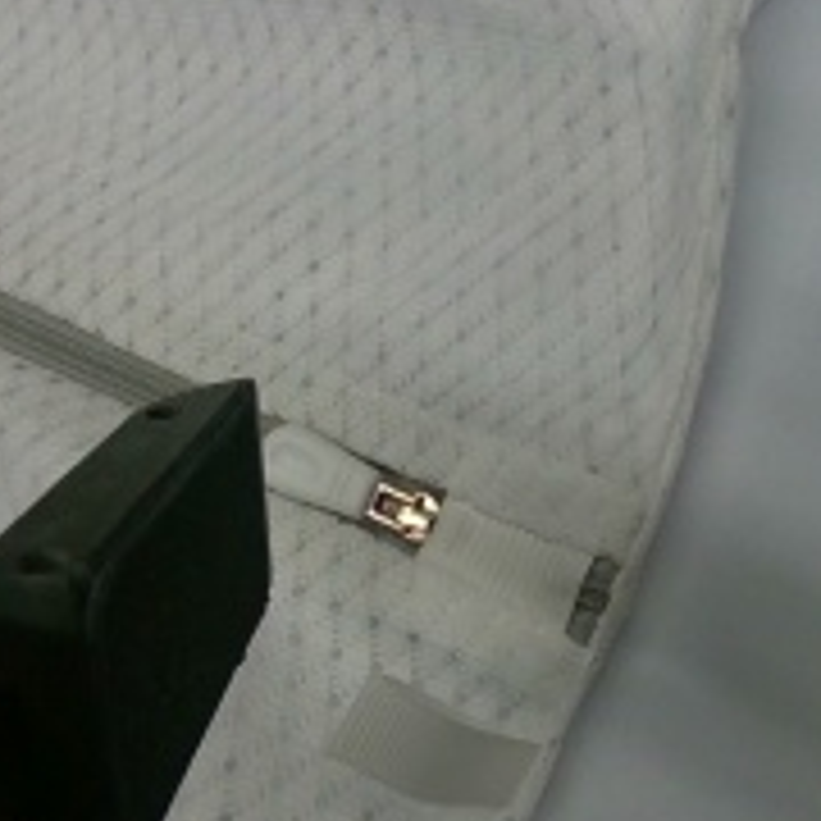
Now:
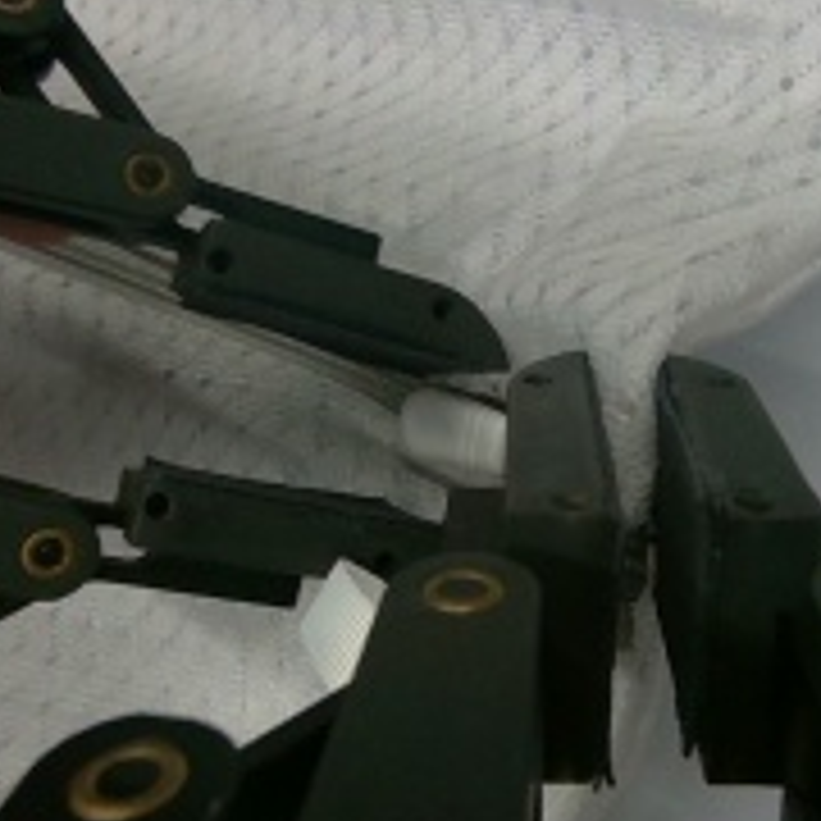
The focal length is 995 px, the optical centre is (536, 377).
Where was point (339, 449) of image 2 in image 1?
hidden
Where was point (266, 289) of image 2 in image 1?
moved
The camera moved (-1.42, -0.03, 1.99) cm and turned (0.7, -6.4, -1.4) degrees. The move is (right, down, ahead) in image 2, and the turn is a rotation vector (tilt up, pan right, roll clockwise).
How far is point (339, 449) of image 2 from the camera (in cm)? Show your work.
Match in image 1: hidden, so can't triangulate
Depth by eye ≈ 14.5 cm
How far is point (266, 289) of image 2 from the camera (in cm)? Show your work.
Match in image 1: it moved, so can't triangulate
Depth by eye ≈ 10.4 cm
